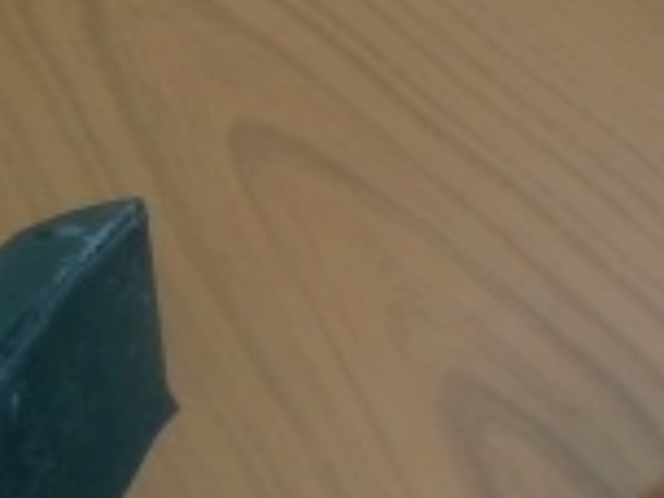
**depth from camera for pixel 583,150
Answer in inches. Just the number.**
8.4

**Which sits in front relative to the camera, pixel 24,6 or pixel 535,334?**
pixel 535,334

**Depth reading at pixel 565,360, in inches? Just the number.**
7.2

